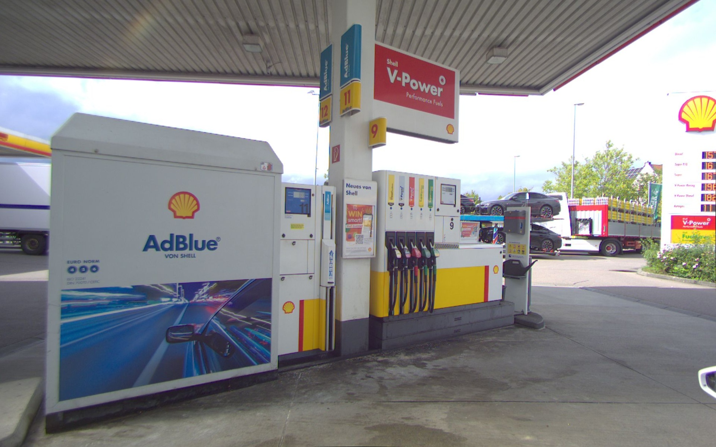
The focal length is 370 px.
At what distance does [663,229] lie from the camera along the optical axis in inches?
588

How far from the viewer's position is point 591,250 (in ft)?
82.8

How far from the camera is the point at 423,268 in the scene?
4.81m

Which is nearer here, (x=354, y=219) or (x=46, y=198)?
(x=46, y=198)

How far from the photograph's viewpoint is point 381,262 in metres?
4.44

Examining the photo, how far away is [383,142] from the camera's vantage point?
163 inches

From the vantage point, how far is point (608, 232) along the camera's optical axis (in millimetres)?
23180

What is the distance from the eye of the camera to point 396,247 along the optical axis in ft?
14.8

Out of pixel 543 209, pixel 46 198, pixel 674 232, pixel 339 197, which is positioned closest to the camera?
pixel 46 198

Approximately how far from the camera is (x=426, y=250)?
15.7ft

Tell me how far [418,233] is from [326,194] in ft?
4.56

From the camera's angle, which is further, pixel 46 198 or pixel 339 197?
pixel 339 197

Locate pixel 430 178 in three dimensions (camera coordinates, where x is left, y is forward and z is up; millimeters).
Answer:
(-928, 4860, 606)

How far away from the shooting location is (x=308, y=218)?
3.96 m

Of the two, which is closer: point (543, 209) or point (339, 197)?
point (339, 197)

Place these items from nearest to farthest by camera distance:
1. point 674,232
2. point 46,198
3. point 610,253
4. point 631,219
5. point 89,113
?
1. point 46,198
2. point 89,113
3. point 674,232
4. point 610,253
5. point 631,219

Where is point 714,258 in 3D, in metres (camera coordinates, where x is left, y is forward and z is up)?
(-11.25, 11.66, -0.99)

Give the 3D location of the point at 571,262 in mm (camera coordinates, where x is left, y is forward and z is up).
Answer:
(-10372, 18057, -1689)

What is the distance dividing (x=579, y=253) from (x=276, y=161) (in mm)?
24370

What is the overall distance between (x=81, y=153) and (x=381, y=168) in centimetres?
289

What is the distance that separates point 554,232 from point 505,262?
17292mm

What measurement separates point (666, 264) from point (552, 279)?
562 cm

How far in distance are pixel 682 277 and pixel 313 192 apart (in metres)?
14.3
